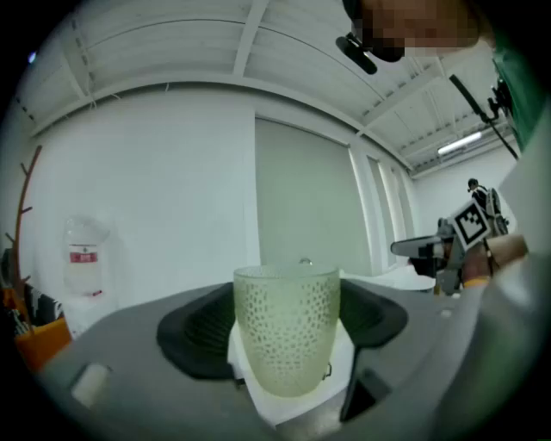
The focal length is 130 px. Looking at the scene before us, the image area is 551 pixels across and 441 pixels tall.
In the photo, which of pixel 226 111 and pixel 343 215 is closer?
pixel 226 111

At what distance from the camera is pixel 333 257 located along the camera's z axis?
55.60 inches

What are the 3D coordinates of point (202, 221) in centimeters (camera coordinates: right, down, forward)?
(-52.1, 1.9, 81.7)

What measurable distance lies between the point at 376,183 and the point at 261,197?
2272mm

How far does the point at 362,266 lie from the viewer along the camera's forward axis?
1.591 metres

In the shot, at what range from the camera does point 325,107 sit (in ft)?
4.499

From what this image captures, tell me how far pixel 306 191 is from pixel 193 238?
1.169 meters

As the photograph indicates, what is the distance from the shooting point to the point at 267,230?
45.89 inches

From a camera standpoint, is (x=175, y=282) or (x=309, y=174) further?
(x=309, y=174)

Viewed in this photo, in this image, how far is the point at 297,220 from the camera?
4.291ft

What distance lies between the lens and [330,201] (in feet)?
5.038

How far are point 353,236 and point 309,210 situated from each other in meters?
0.779

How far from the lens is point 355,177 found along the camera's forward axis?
73.72 inches

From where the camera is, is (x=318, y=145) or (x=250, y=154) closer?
(x=250, y=154)

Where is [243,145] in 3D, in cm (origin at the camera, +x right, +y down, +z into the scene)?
(-31.2, -64.3, 103.4)

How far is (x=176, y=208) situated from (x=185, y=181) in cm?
21.2

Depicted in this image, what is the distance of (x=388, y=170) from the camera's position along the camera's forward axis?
7.281 feet
